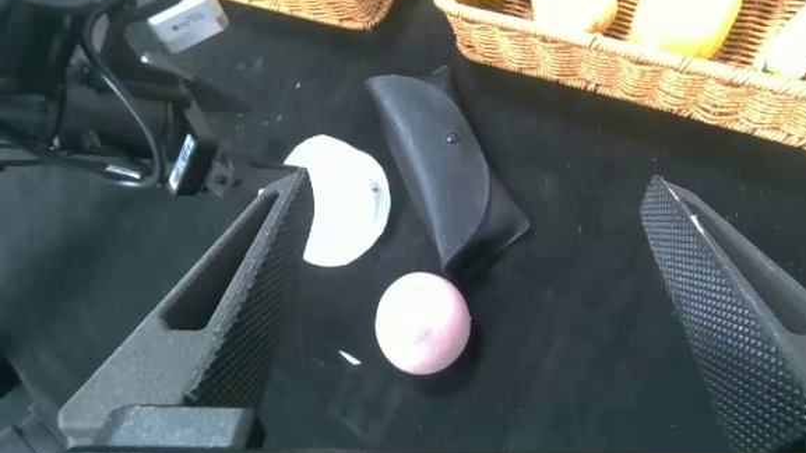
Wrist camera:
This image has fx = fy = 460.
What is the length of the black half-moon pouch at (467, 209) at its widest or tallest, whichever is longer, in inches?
6.3 in or so.

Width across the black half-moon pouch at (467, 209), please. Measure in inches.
2.4 in wide.

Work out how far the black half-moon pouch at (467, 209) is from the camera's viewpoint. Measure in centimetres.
Maybe 32.3 cm.

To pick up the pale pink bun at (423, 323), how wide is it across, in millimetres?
The pale pink bun at (423, 323): about 65 mm.

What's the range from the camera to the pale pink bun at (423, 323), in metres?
Maybe 0.302 m.

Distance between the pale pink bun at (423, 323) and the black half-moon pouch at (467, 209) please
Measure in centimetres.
About 8.5 cm, straight-line.

